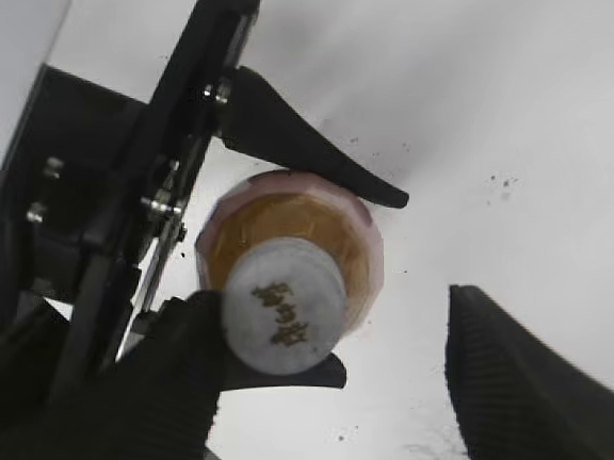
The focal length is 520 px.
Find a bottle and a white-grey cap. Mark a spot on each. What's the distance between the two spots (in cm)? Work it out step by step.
Bottle: at (290, 246), depth: about 11.7 cm
White-grey cap: at (285, 297), depth: about 11.2 cm
Offset across the image: about 1.1 cm
Depth offset = 11.7 - 11.2 = 0.5 cm
Distance = sqrt(offset across the image^2 + depth offset^2) = sqrt(1.1^2 + 0.5^2) = 1.2 cm
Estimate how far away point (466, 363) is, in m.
0.105
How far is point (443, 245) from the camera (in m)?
0.336
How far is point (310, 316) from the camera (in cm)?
11.3
